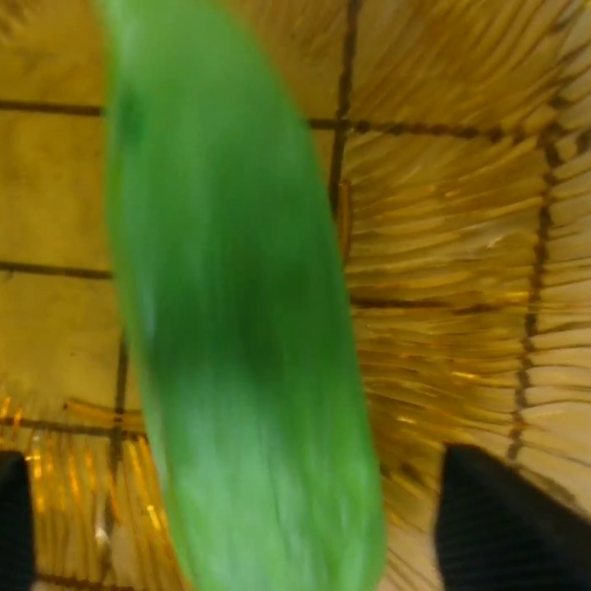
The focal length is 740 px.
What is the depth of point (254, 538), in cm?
17.2
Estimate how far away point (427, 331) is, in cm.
17.2
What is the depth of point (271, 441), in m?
0.17
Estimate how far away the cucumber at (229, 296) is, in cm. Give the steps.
Physical size ≈ 5.4 cm
Edges: (120, 316), (343, 276)
Size in the image = √((343 - 120)² + (316 - 276)²) = 227 px
Distance = focal length · physical size / size in the image = 740 · 5.4 / 227 = 17.6 cm
